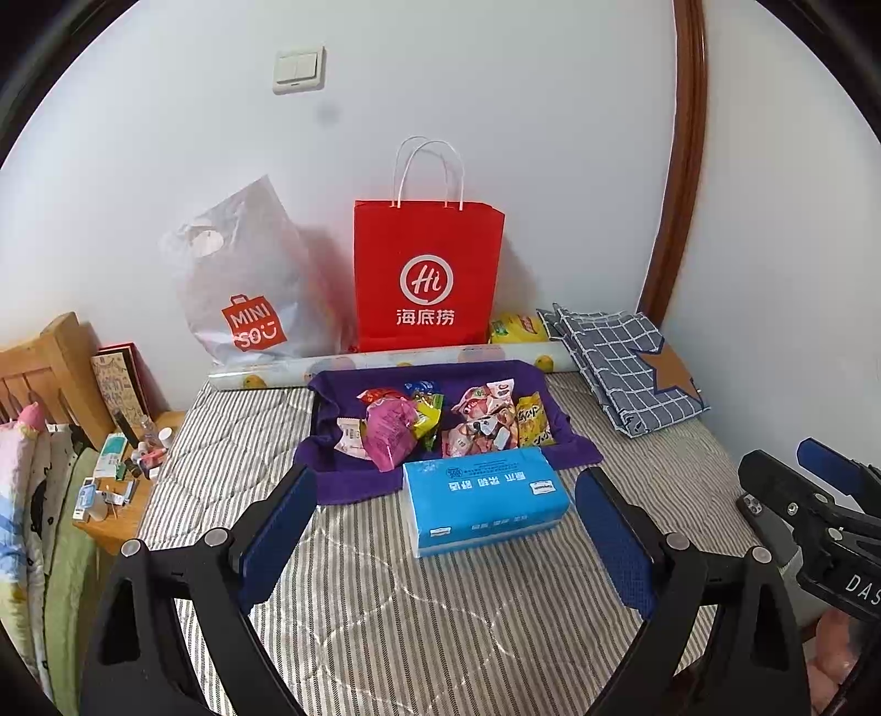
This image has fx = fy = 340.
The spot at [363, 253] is 8.0 inches above the bed.
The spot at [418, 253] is 7.9 inches above the bed.
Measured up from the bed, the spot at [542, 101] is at 19.8 inches.
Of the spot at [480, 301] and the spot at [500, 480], the spot at [480, 301] is higher.
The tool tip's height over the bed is 8.6 inches.
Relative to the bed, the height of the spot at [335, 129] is 16.1 inches.
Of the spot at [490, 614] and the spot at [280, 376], the spot at [280, 376] is higher.
